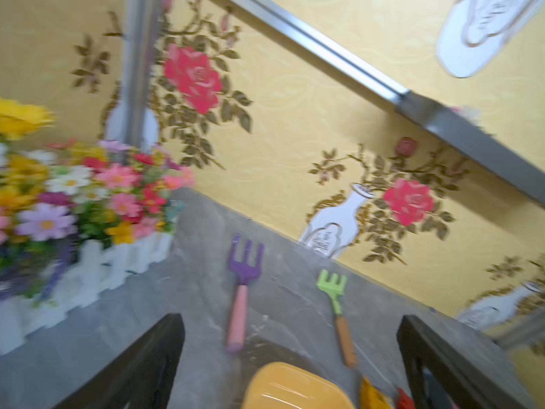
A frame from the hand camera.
How far is the surface at 387,135 from the surface at 271,176 (centimeters)? Round it.

around 27 cm

Looking at this photo, would you say the surface at 18,207 is nearer to the camera than the surface at 375,59? Yes or no?

yes

Checking: how far is the surface at 530,303 from my camera right now (centimeters)? Round it.

around 62 cm

Tell me how far into the scene the surface at 168,145 sits, measured from the camera. In centimeters, please. Round it.

around 57 cm

